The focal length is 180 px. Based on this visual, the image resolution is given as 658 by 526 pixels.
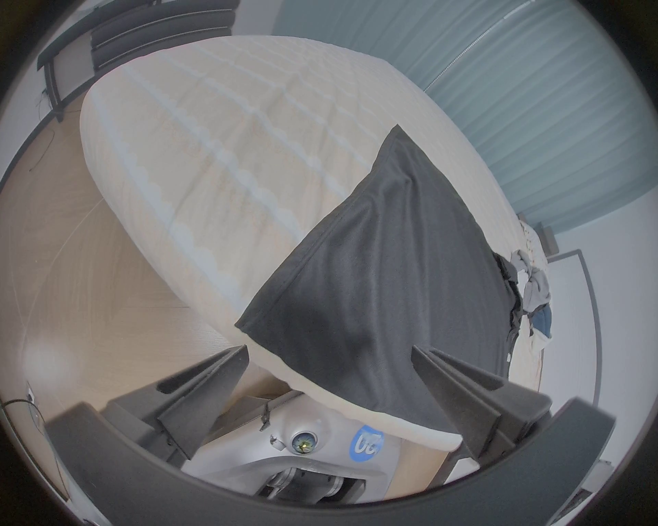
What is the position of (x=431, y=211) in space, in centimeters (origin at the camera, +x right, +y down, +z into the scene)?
(16.4, -8.3, 25.3)

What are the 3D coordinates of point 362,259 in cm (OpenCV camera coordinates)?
(3.2, -0.3, 16.9)

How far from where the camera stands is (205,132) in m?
0.138

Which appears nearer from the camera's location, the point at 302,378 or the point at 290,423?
the point at 302,378

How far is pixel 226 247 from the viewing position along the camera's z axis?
0.422 feet

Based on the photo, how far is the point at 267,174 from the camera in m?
0.159

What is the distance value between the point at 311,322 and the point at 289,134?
21.2 centimetres

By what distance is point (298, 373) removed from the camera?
0.135m

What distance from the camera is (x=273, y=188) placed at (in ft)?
0.519

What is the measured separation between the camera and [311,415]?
26.1cm

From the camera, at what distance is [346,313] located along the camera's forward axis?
0.150m

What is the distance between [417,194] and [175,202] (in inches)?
11.69

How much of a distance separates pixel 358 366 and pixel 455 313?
6.93 inches

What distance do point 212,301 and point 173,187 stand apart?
0.106m

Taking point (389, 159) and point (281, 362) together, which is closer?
point (281, 362)

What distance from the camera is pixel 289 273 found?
0.462 ft

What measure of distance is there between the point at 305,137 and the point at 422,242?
0.203 meters

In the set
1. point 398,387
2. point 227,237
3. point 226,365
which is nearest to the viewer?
point 226,365

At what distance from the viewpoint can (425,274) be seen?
0.679 feet

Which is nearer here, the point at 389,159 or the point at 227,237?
the point at 227,237

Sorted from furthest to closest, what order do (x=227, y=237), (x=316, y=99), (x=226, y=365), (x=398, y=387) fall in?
(x=316, y=99)
(x=398, y=387)
(x=227, y=237)
(x=226, y=365)

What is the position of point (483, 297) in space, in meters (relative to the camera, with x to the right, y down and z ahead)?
(0.300, 0.066, 0.274)

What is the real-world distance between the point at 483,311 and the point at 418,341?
0.678 feet
